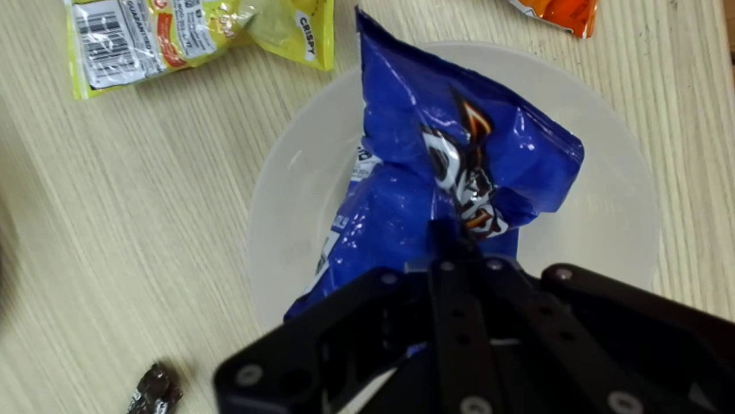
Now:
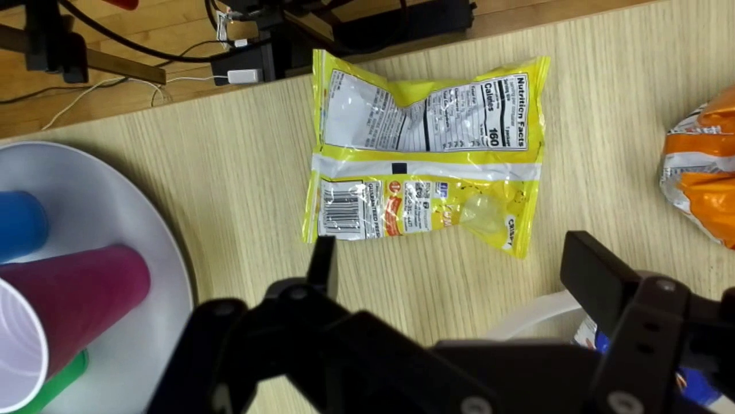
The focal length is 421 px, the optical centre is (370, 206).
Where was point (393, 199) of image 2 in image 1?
[161, 16]
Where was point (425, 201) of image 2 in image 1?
[197, 9]
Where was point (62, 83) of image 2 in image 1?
out of view
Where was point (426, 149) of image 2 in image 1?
out of view
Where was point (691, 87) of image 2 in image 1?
out of view
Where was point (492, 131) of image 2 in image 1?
out of view
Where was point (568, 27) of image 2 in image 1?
out of view
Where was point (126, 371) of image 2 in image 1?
out of view
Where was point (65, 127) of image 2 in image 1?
out of view
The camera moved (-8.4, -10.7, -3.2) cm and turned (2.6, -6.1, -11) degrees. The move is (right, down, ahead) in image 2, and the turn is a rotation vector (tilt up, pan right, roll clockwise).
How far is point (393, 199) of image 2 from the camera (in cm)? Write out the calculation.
In image 1: (161, 16)
Lens distortion: small
With the camera's turn undone = (161, 16) rotated by (-2.6, 6.1, 11) degrees = (253, 16)
Parallax in y = 16 - 199 = -183 px
Pixels from centre = 16 - 206 = -190 px
Depth = (focal length · move down - pixels from centre · move ahead) / parallax = (421 · (-10.7) - (-190) · (-3.2)) / (-183) = (-4504.7 - 608) / (-183) = -5112.7 / (-183) = 27.9 cm
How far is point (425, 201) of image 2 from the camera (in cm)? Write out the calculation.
In image 1: (197, 9)
Lens distortion: small
With the camera's turn undone = (197, 9) rotated by (-2.6, 6.1, 11) degrees = (286, 14)
Parallax in y = 14 - 201 = -187 px
Pixels from centre = 14 - 206 = -192 px
Depth = (focal length · move down - pixels from centre · move ahead) / parallax = (421 · (-10.7) - (-192) · (-3.2)) / (-187) = (-4504.7 - 614.4) / (-187) = -5119.1 / (-187) = 27.4 cm
